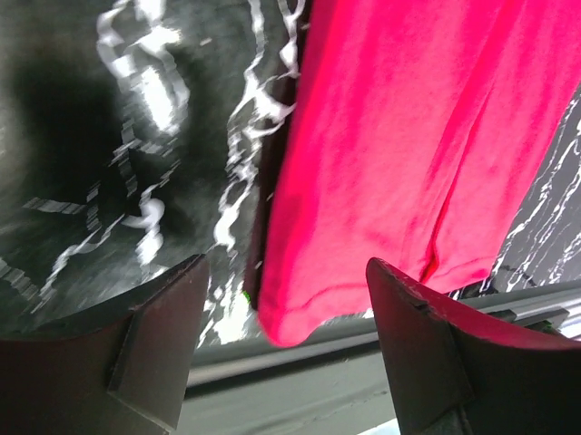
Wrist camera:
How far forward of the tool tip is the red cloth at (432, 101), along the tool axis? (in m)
0.089m
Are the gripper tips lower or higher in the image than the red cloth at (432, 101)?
Lower
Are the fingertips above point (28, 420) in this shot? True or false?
True
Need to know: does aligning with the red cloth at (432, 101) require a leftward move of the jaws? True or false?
False
